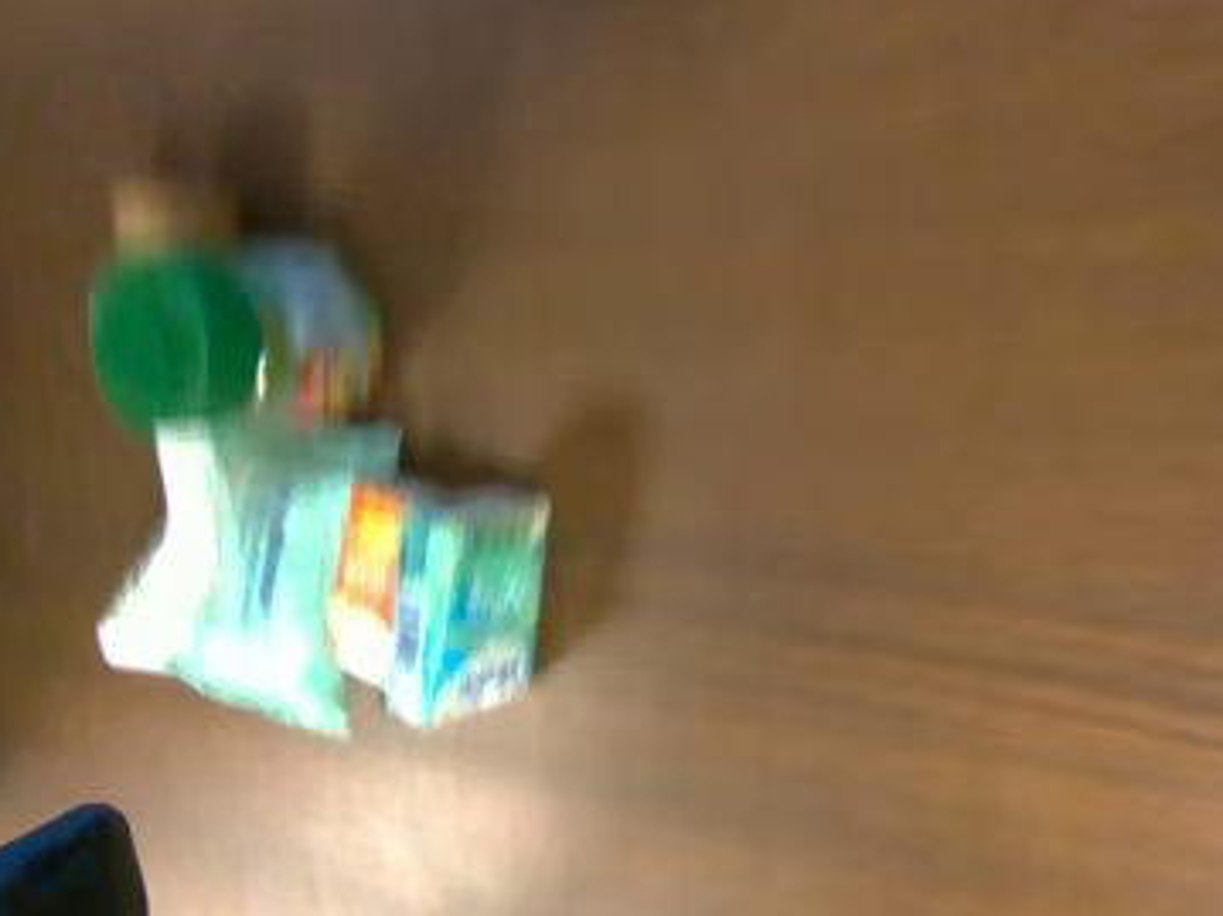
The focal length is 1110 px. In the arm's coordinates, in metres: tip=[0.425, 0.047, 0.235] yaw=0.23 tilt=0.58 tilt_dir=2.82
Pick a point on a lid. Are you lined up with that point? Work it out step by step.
Lid: at (175, 328)
Spot straight below the gripper: (1119, 491)
Error right in the image ≈ -0.291 m
Error up in the image ≈ 0.043 m
Image right, in the arm's axes = (cos(yaw), sin(yaw)) = (cos(0.23), sin(0.23)) = (0.974, 0.228)
Image up, in the arm's axes = (-sin(yaw), cos(yaw)) = (-0.228, 0.974)
Move = error right · image right + error up · image up = -0.291 · (0.974, 0.228) + 0.043 · (-0.228, 0.974) = (-0.293, -0.024) m
New position = tip + move = (0.425, 0.047) + (-0.293, -0.024) = (0.132, 0.023) m
Distance to move = √((-0.293)² + (-0.024)²) = 0.294 m
Lined up (within 0.02 m)? 0.294 ≥ 0.02, so no
